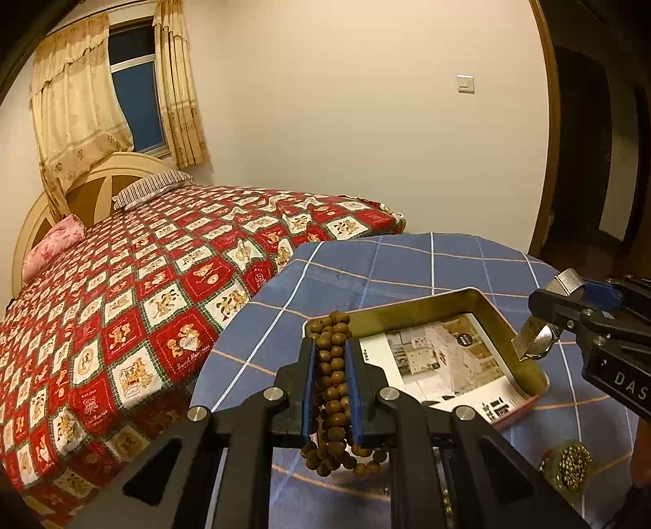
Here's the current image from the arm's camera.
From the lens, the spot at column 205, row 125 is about 1.797m away.
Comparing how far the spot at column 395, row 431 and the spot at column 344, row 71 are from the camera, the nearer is the spot at column 395, row 431.
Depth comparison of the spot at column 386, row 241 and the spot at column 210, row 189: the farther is the spot at column 210, row 189.
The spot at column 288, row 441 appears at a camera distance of 0.061m.
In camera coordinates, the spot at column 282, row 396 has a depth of 0.071m.
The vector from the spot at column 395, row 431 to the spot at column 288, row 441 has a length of 0.031m.
